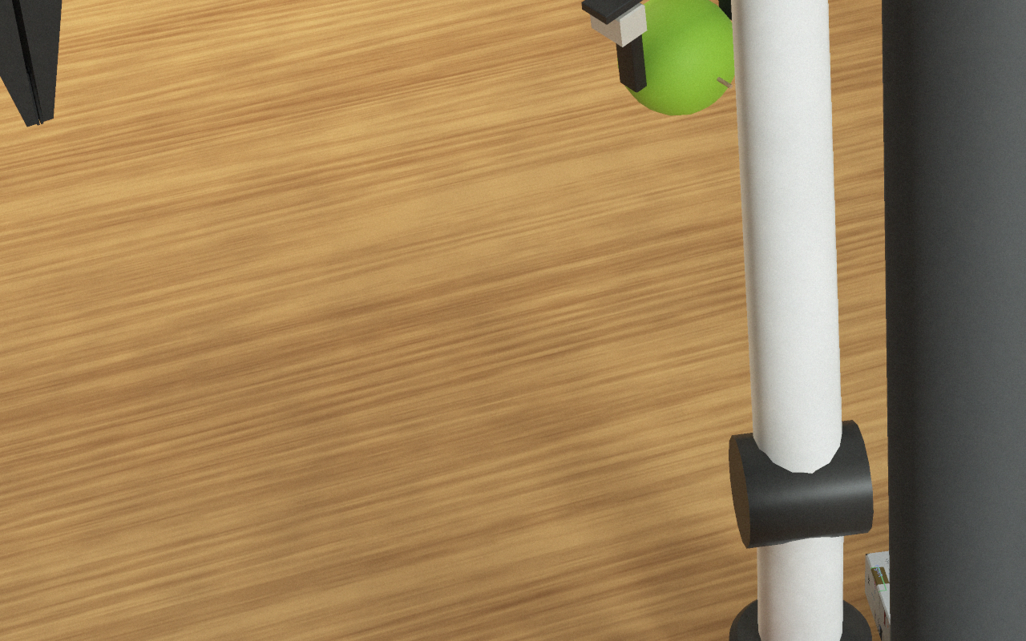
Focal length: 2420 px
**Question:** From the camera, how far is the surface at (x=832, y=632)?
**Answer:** 3.9 feet

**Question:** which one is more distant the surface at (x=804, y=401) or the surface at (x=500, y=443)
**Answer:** the surface at (x=500, y=443)

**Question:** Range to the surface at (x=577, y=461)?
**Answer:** 4.6 feet

